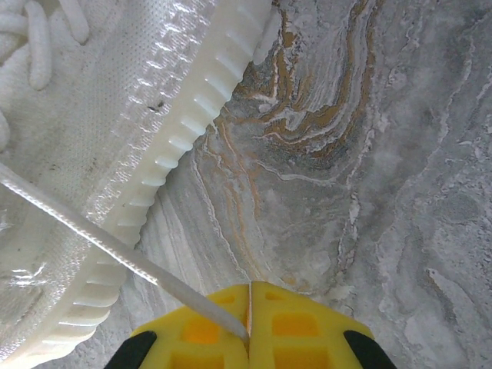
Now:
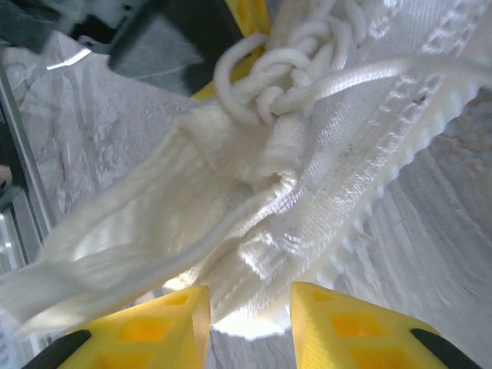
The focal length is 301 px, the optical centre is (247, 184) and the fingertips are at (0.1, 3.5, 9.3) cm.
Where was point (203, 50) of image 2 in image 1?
out of view
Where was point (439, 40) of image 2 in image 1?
[170, 37]
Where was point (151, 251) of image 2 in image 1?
out of view
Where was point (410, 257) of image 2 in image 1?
[172, 267]
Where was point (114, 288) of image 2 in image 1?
out of view
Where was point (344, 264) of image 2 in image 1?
[115, 277]
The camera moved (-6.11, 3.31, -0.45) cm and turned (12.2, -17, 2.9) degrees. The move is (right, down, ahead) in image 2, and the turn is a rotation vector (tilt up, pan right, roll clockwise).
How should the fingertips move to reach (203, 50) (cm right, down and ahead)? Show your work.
Same point in image 1: out of view, so can't triangulate
Depth by eye: about 10.9 cm
Right of the camera = (x - centre x) * depth / focal length = (203 - 247) * 10.9 / 301 = -1.6 cm
Down from the camera = (y - centre y) * depth / focal length = (50 - 184) * 10.9 / 301 = -4.9 cm
From the fingertips = (right, down, depth) - fingertips = (-1.6, -4.9, 10.9) - (0.1, 3.5, 9.3) = (-1.7, -8.4, 1.6) cm
Would closing now pinch that exact spot? no
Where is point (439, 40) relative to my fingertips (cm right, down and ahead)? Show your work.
Same point in image 1: (170, 37)
Lens distortion: small
Without the rotation = (170, 37) rotated by (-12.2, 17, -2.9) degrees = (258, 115)
Shift in x = 258 - 439 = -181 px
Pixels from centre = 258 - 247 = 11 px
Depth = (focal length * move right - pixels from centre * move ahead) / shift = (301 * (-6.11) - 11 * (-0.45)) / (-181) = (-1839.11 - (-4.95)) / (-181) = -1834.16 / (-181) = 10.1 cm
Right of the camera: about 6.5 cm
Down from the camera: about -5.0 cm
From the fingertips = (right, down, depth) - fingertips = (6.5, -5.0, 10.1) - (0.1, 3.5, 9.3) = (6.4, -8.5, 0.8) cm
Would closing now pinch that exact spot? no
